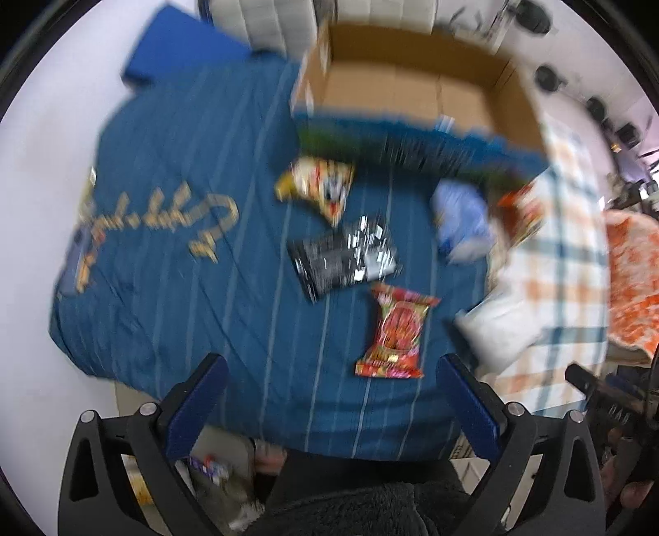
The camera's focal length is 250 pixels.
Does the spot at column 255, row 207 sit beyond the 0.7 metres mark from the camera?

no

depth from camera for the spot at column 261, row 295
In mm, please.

330 millimetres

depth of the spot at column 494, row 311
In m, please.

0.275 metres

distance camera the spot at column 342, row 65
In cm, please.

35.5 centimetres

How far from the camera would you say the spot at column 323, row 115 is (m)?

0.234 metres

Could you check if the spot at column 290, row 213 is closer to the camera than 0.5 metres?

yes

